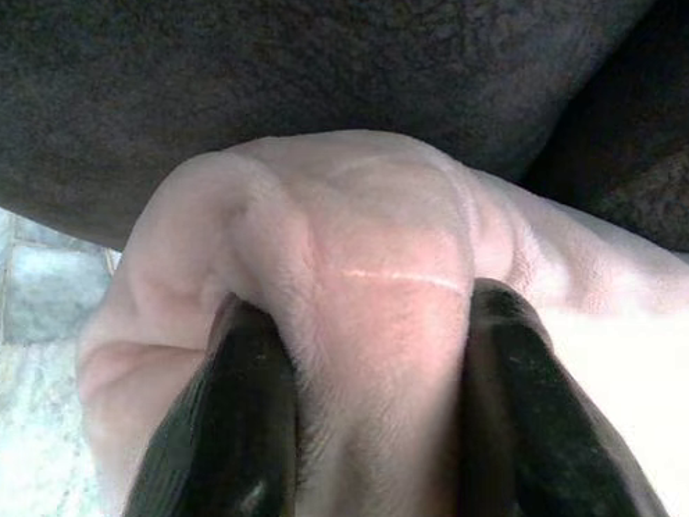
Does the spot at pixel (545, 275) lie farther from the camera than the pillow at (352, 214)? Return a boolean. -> true
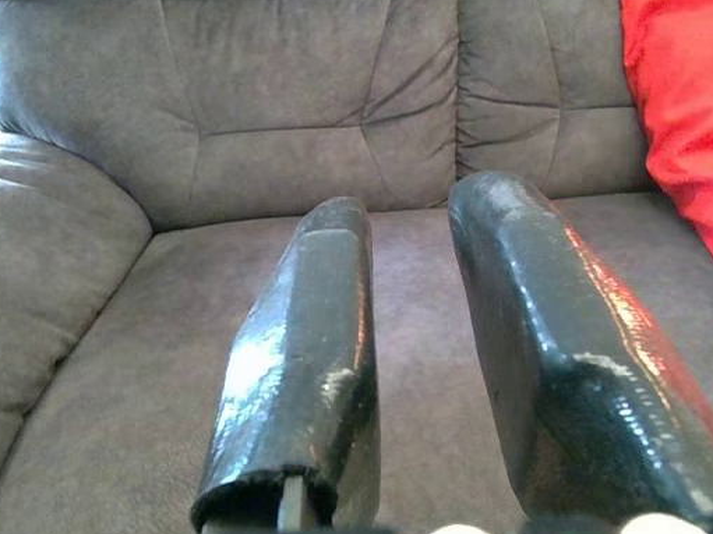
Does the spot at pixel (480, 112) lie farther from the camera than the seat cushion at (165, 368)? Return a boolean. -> true
